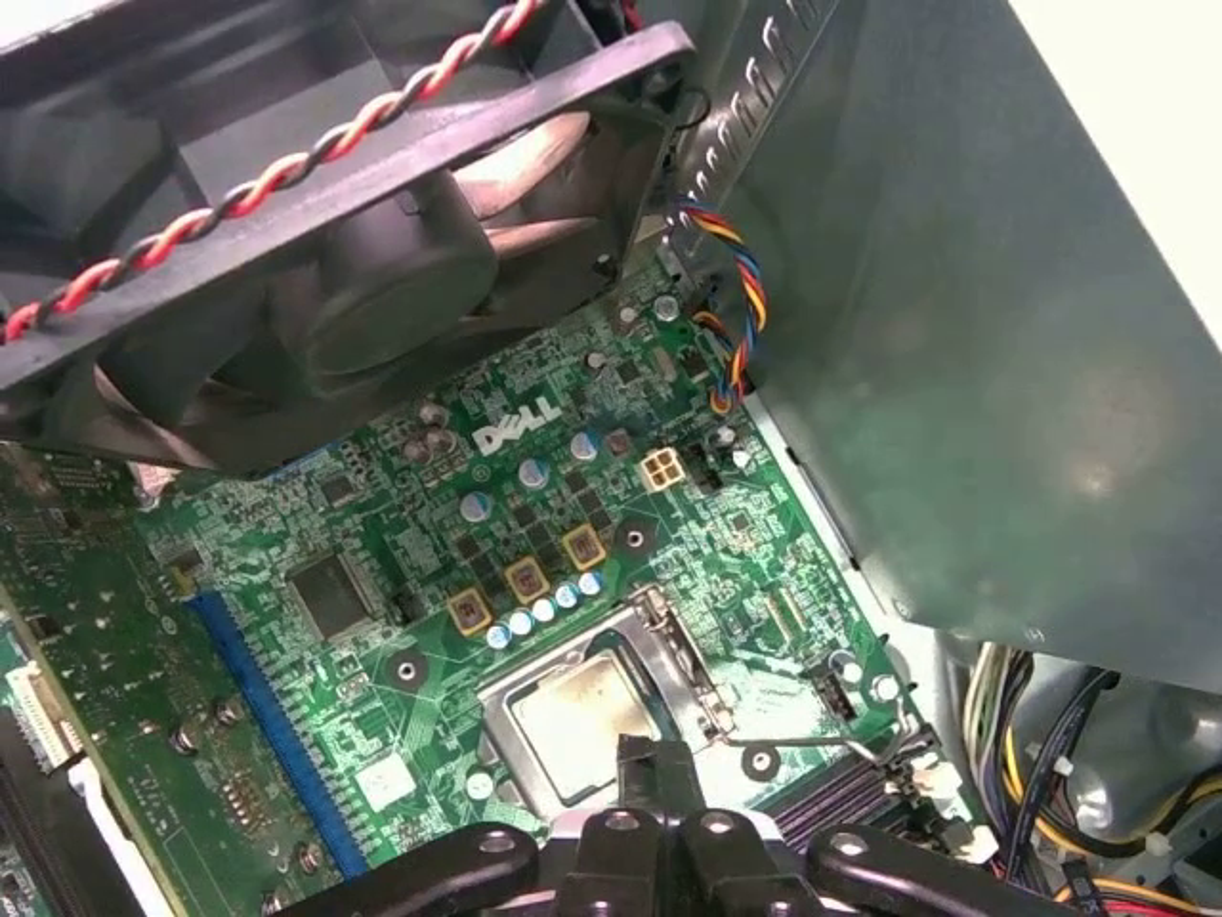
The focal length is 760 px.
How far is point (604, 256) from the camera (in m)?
0.162
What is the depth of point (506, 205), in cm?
12.3
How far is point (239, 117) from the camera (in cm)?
8.0
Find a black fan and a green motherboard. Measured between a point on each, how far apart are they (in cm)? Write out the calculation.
Black fan: pixel (482, 214), depth ≈ 12.6 cm
Green motherboard: pixel (554, 558), depth ≈ 22.1 cm
Offset in the image plane ≈ 6.9 cm
Depth offset = 22.1 - 12.6 = 9.5 cm
Total distance = sqrt(offset in the image plane^2 + depth offset^2) = sqrt(6.9^2 + 9.5^2) = 11.7 cm
